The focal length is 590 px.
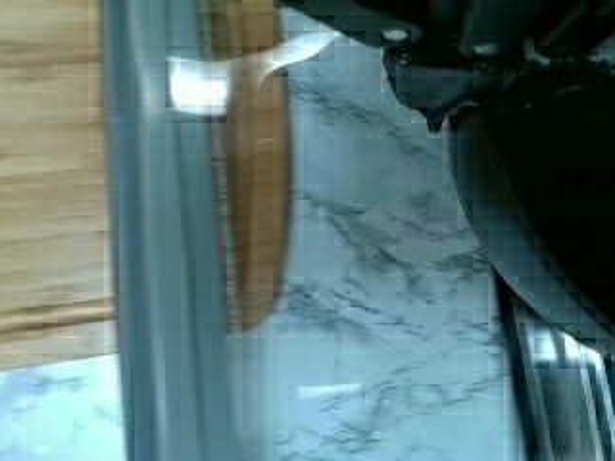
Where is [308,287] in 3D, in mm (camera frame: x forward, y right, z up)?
(293, 1, -28)

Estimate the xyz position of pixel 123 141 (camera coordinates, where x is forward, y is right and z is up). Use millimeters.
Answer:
(264, -79, 39)

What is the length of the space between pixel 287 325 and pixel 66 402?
0.337 feet

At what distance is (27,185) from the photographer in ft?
0.903

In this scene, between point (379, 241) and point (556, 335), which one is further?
point (379, 241)

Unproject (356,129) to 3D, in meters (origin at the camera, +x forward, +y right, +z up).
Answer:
(0.310, 0.026, 0.053)

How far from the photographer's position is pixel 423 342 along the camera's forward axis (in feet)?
0.962

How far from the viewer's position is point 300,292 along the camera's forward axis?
0.959ft

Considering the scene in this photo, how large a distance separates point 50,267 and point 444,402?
0.634 feet

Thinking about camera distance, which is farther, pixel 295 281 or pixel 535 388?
pixel 295 281

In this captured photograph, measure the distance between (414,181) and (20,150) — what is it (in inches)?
7.38

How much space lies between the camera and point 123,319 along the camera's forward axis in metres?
0.257

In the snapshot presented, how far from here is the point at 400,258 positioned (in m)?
0.300

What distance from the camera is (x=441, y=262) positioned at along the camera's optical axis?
30.2 cm

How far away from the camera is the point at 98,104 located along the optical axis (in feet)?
0.929

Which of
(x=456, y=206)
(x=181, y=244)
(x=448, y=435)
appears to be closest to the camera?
(x=181, y=244)

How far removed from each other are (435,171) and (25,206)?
0.197 meters

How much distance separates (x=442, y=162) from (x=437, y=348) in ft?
0.320

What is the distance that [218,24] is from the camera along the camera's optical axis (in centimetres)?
29.6

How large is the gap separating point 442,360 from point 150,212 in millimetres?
162

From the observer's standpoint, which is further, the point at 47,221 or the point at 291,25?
the point at 291,25

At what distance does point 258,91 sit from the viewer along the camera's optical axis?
29.1 cm

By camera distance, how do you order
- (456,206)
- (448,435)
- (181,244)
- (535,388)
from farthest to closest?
(456,206) > (448,435) > (535,388) > (181,244)
